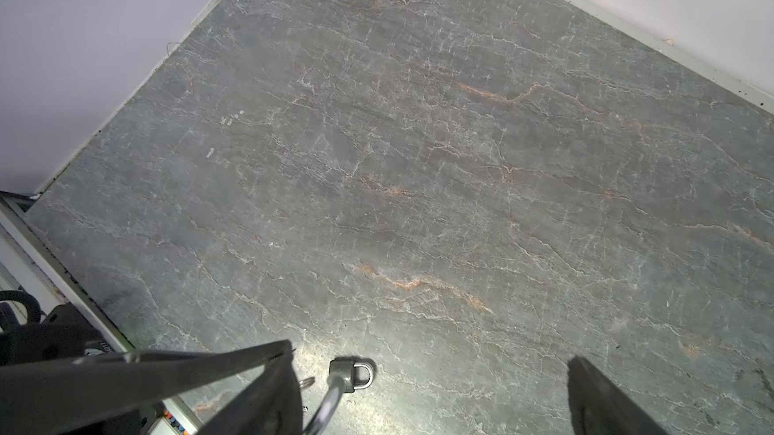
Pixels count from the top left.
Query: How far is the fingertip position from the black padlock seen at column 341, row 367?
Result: 29.5 centimeters
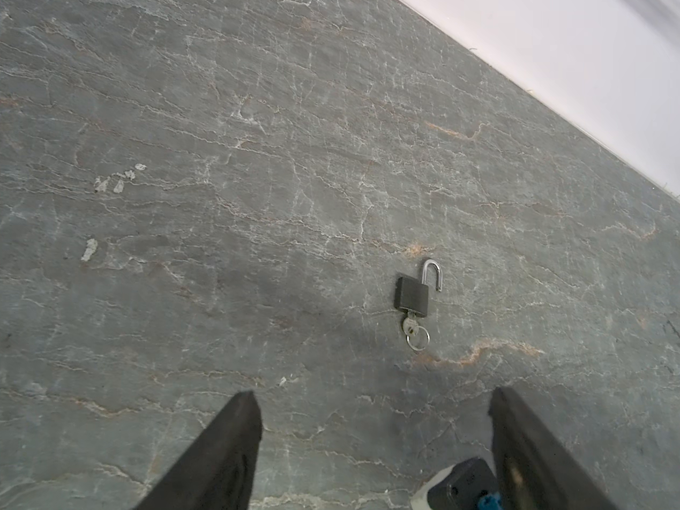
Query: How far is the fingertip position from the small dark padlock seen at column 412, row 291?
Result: 25.6 centimeters
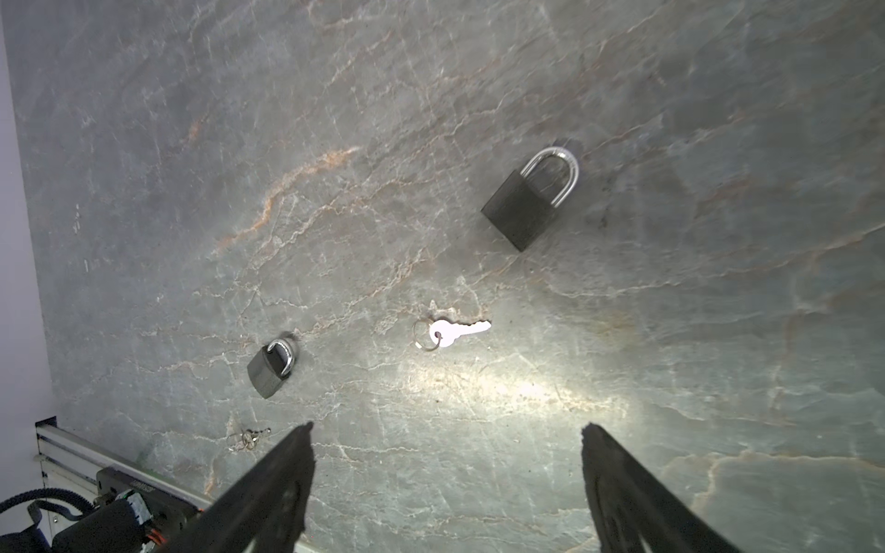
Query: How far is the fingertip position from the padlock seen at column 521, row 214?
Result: 11.0 centimeters
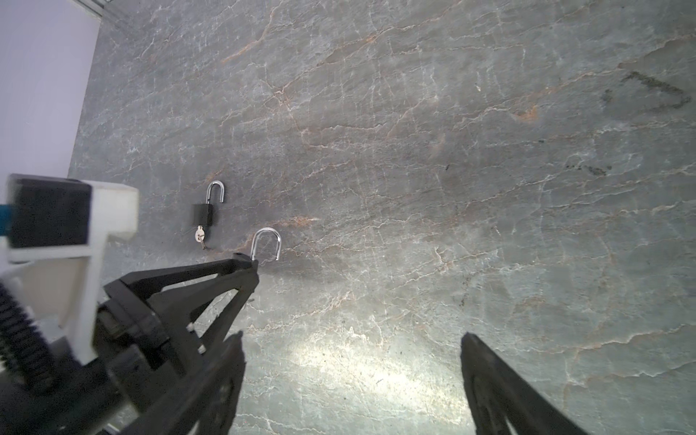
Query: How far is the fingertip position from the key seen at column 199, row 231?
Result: 31.3 centimeters
